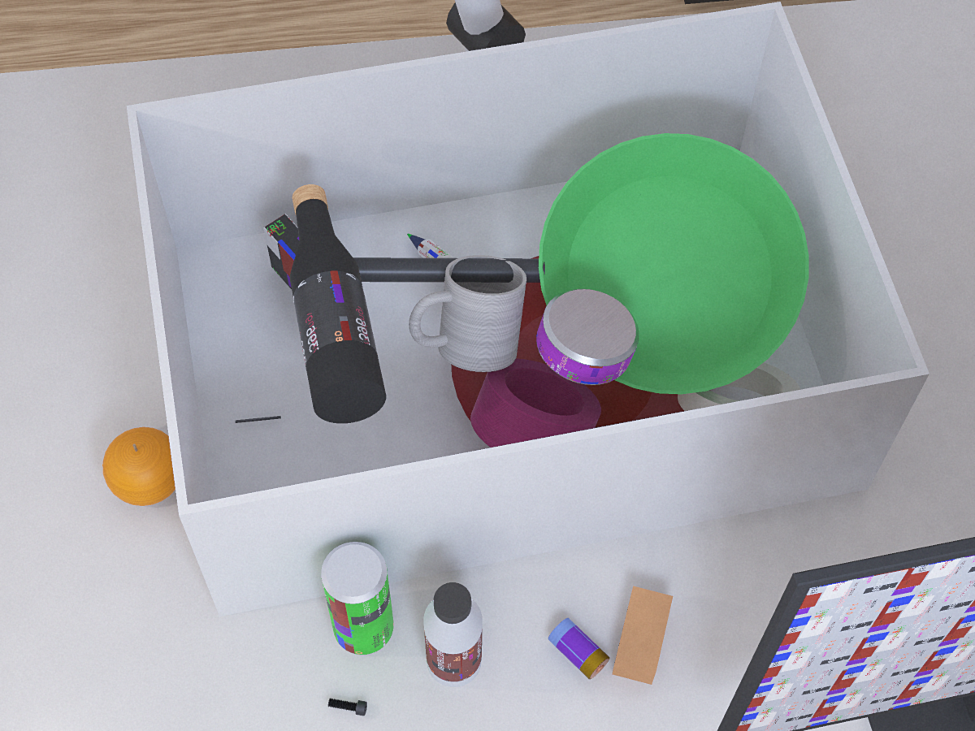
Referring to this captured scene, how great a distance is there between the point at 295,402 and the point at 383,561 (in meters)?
0.266

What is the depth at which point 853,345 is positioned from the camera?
4.566ft

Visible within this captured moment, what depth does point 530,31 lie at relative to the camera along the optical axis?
1708 millimetres

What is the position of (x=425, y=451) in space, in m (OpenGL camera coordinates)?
(-0.058, -0.080, -1.455)

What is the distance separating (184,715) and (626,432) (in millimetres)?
455

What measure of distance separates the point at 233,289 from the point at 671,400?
1.447ft

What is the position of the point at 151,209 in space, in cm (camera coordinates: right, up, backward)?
(-29.0, 13.5, -135.1)

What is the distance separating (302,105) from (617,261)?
1.049 ft

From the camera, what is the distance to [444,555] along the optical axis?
4.481ft

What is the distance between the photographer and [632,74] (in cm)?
147.6

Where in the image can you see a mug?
[475,320]

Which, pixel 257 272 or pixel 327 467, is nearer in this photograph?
pixel 327 467

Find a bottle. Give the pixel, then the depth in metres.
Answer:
(453, 636), 1.250 metres

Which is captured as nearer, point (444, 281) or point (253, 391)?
point (444, 281)

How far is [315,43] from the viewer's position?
2.516 meters

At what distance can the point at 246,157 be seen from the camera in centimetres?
146.2

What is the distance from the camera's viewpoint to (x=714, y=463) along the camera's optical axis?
131.6cm

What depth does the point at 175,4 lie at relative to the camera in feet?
8.376

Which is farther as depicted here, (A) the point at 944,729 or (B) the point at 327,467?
(B) the point at 327,467
